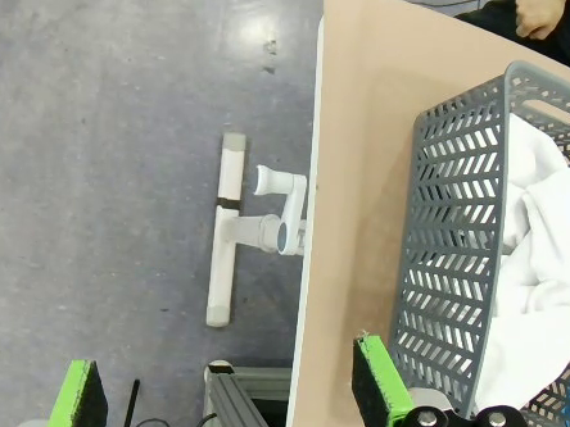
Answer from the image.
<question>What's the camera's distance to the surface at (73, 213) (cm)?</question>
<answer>111.7 cm.</answer>
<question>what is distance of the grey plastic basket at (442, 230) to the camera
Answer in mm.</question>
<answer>Depth: 342 mm.</answer>
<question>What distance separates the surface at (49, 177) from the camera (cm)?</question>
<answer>It's about 109.7 cm away.</answer>
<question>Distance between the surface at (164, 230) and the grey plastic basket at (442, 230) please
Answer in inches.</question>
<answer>~37.5 in</answer>
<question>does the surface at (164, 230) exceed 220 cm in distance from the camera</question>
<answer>no</answer>
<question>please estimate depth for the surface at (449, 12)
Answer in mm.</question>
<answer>That's 1483 mm.</answer>
